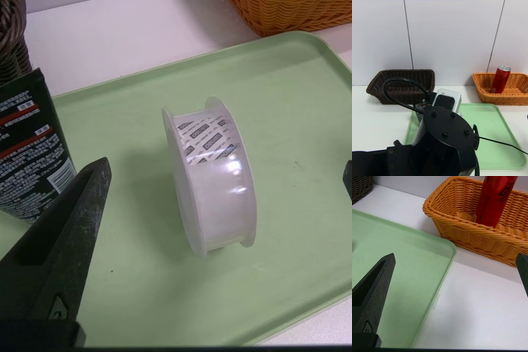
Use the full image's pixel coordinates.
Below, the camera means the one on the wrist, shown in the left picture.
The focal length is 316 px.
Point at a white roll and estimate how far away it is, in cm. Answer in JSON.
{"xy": [211, 180], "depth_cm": 17.1}
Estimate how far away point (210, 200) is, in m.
0.17
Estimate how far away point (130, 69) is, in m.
0.34
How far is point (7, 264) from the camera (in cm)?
7.2
